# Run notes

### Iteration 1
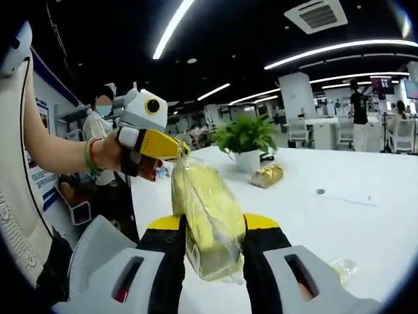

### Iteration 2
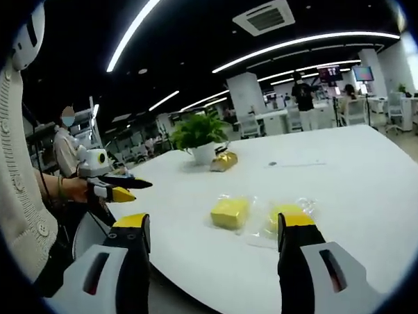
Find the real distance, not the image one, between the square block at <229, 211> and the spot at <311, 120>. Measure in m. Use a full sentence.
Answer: distance from the square block at <229, 211> to the spot at <311, 120> is roughly 2.78m
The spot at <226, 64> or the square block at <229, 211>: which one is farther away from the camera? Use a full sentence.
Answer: Between the square block at <229, 211> and the spot at <226, 64>, the one that lies farther from the camera is the spot at <226, 64>.
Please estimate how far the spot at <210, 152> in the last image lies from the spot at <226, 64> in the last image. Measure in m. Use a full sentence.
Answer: The distance from the spot at <210, 152> in the last image to the spot at <226, 64> in the last image is 3.79m.
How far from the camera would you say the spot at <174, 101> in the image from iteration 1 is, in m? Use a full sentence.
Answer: From the lens, the spot at <174, 101> in the image from iteration 1 is about 5.18m away.
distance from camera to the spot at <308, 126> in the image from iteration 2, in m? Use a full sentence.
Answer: Looking through the camera, the spot at <308, 126> in the image from iteration 2 is about 2.31m away.
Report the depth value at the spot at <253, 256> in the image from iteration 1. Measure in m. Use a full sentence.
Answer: The spot at <253, 256> in the image from iteration 1 lies at roughly 0.06m from the camera.
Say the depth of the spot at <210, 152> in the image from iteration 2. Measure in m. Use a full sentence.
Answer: Along the camera's viewing axis, the spot at <210, 152> in the image from iteration 2 is 0.92m out.
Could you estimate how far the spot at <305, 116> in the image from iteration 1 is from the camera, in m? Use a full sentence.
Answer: The spot at <305, 116> in the image from iteration 1 sits 4.08m from the camera.
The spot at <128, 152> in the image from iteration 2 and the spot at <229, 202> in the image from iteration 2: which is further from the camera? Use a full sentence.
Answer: Of the two, the spot at <128, 152> in the image from iteration 2 and the spot at <229, 202> in the image from iteration 2, the farther is the spot at <128, 152> in the image from iteration 2.
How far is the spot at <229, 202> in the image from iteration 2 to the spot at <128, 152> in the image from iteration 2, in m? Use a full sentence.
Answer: The straight-line distance between the spot at <229, 202> in the image from iteration 2 and the spot at <128, 152> in the image from iteration 2 is 5.73m.
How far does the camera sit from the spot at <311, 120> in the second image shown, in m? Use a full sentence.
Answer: Measured from the camera, the spot at <311, 120> in the second image shown is 2.22m away.
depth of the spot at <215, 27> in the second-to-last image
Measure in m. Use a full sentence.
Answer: The depth of the spot at <215, 27> in the second-to-last image is 1.89m.
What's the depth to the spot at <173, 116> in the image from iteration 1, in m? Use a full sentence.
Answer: The distance from the camera to the spot at <173, 116> in the image from iteration 1 is 5.37m.
